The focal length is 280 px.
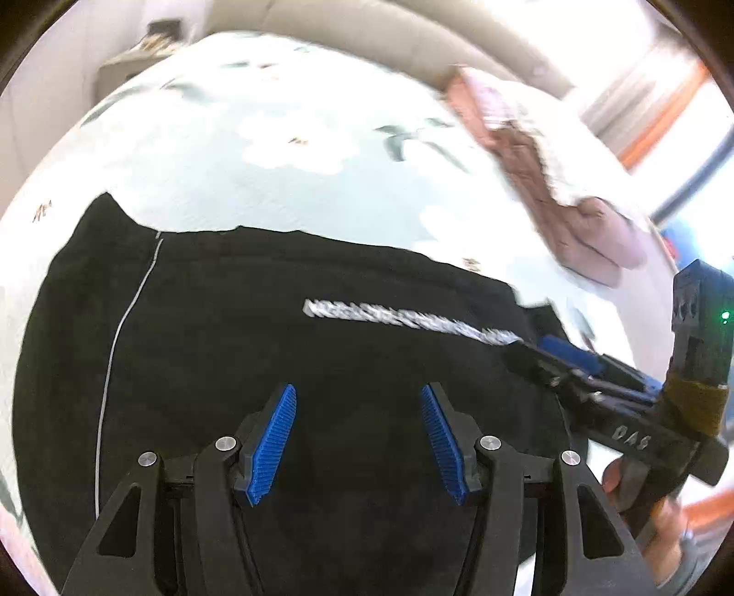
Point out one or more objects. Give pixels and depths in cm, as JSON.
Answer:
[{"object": "large black garment", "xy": [257, 330], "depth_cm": 13.6}, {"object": "pale floral sheet", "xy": [275, 151], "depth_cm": 35.2}]

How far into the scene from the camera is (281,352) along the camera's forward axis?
0.443ft

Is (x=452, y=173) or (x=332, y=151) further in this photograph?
(x=452, y=173)

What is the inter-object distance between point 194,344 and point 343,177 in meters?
0.341

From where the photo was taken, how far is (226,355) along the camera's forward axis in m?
0.126

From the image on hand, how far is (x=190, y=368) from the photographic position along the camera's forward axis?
0.117m

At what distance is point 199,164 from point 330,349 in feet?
1.050

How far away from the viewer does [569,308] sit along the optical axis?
1.752ft

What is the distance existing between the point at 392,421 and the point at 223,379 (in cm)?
8.5

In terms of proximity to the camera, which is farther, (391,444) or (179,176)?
(179,176)

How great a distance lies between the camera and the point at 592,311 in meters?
0.621

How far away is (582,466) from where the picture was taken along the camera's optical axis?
0.171 feet

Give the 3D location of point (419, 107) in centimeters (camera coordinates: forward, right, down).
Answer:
(76.8, 19.6, -69.8)

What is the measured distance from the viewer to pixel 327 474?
114mm

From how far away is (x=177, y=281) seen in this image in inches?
5.38

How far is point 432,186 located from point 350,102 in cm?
33.2

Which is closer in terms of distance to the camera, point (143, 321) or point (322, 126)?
point (143, 321)

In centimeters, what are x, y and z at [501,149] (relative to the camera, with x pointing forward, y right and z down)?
(80.8, 49.9, -58.4)
